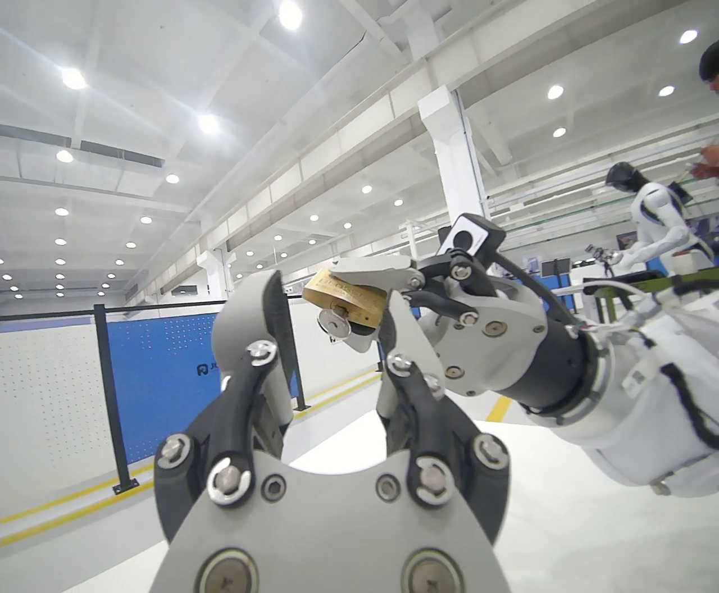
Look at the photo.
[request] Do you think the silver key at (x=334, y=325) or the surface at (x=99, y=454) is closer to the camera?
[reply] silver key at (x=334, y=325)
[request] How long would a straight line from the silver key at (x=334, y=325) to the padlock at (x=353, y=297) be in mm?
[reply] 20
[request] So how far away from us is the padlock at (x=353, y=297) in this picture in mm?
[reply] 153
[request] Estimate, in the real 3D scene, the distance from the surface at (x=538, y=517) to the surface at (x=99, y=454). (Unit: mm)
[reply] 2182
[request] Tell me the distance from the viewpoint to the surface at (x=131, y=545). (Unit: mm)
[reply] 1066
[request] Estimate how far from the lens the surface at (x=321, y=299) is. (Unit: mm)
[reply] 152
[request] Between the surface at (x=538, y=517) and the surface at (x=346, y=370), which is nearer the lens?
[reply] surface at (x=538, y=517)
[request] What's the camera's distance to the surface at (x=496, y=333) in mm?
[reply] 144
